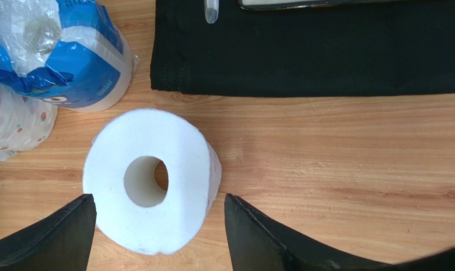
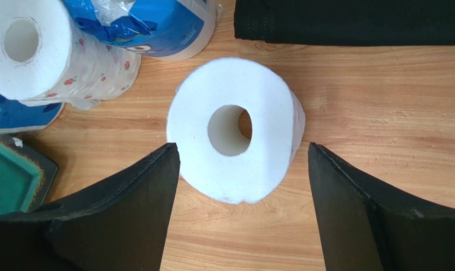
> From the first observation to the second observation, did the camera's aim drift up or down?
Down
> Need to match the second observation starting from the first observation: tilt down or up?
Down
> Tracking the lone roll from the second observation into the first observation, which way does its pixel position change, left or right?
Left
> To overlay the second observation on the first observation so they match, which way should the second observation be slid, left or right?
Left
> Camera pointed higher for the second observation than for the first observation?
No
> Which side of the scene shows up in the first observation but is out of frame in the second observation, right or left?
Right
